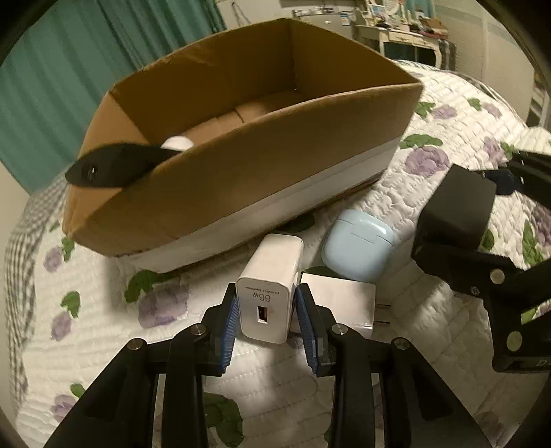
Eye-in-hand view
- For my depth test, please say which of point (245,74) and point (290,90) is the farther object.
= point (290,90)
- camera to point (311,396) distance pls
Answer in centimeters. Just the number.
= 10.3
- Tell me how far into the scene point (398,295) sits, measured from the camera. Answer in centimeters. Just the number.
= 12.3
- Give the 3D distance separating point (311,396) and point (239,377). Answer in centimeters. Just the number.
= 4.8
- From where this photo was taken, how far away is point (278,387)? Answer in centimeters. Just the number.
= 10.9
